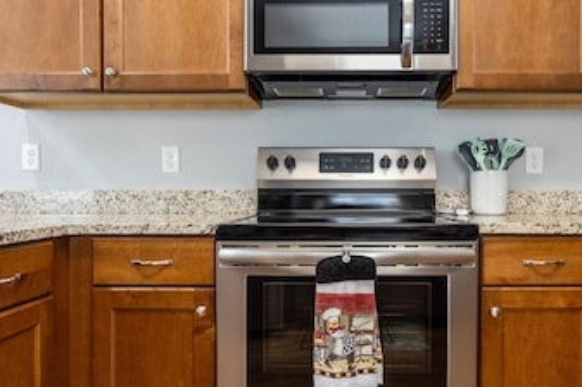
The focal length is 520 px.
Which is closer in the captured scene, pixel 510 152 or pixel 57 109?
pixel 510 152

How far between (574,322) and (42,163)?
2147mm

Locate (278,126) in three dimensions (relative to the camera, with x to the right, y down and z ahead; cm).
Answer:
(-4, -28, 221)

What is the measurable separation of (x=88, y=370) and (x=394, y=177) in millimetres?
1268

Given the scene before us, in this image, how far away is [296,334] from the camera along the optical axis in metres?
1.58

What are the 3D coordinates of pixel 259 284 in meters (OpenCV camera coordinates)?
(-0.09, 0.28, 1.58)

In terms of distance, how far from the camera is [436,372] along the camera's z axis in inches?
60.4

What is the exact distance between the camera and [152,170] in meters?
2.27

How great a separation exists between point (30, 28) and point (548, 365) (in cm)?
208

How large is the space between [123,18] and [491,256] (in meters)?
1.50

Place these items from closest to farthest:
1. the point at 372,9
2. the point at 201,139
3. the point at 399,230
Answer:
the point at 399,230
the point at 372,9
the point at 201,139

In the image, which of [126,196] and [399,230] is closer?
[399,230]

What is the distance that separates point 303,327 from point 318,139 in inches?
35.2

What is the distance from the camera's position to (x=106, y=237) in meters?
1.67

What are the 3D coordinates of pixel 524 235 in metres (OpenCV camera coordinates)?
(0.72, 0.13, 1.54)

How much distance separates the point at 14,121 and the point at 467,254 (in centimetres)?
195

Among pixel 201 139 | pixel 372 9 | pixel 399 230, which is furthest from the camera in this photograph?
pixel 201 139

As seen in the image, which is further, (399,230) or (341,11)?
(341,11)

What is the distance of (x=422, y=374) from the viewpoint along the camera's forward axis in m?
1.54

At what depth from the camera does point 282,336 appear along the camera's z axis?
62.3 inches

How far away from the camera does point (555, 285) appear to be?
60.1 inches

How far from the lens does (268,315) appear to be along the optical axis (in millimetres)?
1584

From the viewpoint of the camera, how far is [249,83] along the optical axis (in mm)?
1941
